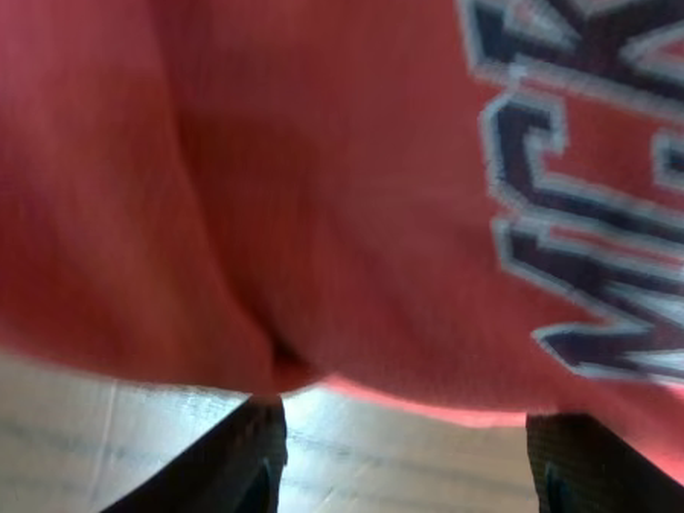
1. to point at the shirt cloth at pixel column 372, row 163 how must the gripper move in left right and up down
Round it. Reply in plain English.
Just 0.00 meters left and 0.05 meters up.
